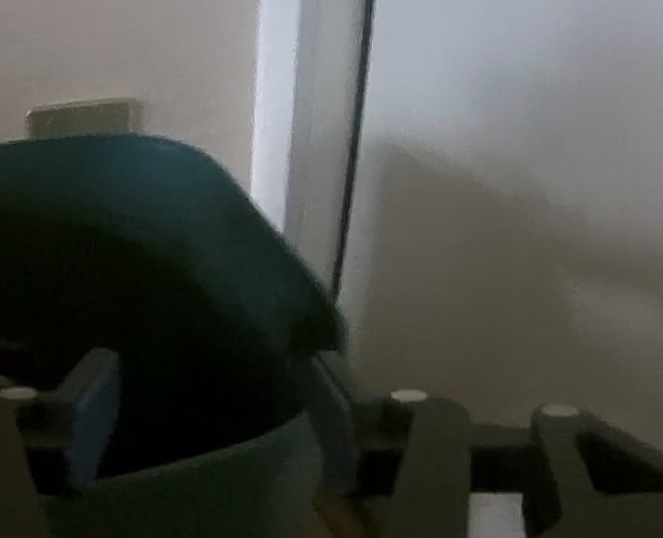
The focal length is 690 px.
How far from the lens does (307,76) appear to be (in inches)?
18.56

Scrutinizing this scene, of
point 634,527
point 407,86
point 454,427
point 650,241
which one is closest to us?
point 634,527

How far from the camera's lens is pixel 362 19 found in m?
0.46

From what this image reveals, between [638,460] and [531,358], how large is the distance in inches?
12.85

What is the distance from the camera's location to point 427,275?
470 millimetres

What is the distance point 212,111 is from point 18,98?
0.494 ft

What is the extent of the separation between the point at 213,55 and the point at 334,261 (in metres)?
0.19

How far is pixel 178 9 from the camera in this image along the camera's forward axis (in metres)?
0.46

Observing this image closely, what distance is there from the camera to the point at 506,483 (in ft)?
0.29

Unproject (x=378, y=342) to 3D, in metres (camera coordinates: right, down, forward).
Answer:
(0.037, 0.057, 0.537)

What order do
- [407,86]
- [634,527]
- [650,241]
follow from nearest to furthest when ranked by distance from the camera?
[634,527]
[650,241]
[407,86]

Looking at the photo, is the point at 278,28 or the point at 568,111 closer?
the point at 568,111

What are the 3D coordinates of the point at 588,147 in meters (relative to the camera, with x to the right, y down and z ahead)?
(0.131, -0.059, 0.330)

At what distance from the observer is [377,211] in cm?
50.3

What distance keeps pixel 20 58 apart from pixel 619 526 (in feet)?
1.54

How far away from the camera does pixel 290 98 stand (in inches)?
18.95

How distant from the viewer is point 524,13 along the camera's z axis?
340 mm

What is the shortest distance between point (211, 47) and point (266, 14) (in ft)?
0.16

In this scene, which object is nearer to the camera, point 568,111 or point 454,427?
point 454,427

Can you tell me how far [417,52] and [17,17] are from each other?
269mm

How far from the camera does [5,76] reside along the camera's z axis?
42.7 centimetres

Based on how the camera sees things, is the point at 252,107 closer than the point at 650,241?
No

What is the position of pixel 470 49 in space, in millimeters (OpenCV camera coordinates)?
(82, -125, 382)
